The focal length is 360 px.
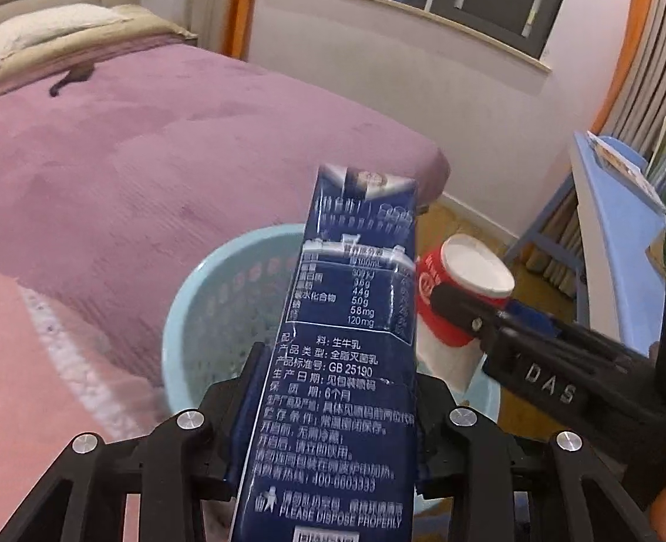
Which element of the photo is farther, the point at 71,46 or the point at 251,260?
the point at 71,46

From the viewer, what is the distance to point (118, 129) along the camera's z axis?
2.334 ft

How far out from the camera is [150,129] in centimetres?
73.8

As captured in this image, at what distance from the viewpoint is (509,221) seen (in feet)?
5.492

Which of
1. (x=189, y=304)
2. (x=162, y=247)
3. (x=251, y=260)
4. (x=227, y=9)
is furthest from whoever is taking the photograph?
(x=227, y=9)

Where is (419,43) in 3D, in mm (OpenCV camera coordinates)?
(413, -1076, 1442)

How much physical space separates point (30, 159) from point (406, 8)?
1638mm

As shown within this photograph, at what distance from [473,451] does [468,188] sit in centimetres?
182.8

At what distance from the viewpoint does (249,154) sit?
0.738m

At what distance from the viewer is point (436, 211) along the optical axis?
5.872 ft

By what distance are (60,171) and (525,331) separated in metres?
0.796

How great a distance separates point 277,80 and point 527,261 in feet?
4.638

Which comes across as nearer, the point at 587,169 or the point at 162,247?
the point at 162,247

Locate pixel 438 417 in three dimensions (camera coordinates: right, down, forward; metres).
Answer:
(0.027, 0.038, 0.086)

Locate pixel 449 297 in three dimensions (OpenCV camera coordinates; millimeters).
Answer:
(56, 13, 167)

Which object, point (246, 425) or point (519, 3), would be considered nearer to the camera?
point (246, 425)

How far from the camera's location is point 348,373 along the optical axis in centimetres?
8.9

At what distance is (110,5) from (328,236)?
2.235m

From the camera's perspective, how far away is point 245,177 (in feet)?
2.210

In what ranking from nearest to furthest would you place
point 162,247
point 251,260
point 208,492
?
point 208,492
point 251,260
point 162,247

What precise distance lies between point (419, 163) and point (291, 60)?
1.332 metres

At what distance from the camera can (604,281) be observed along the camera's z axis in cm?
46.9

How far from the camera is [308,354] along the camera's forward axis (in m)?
0.092
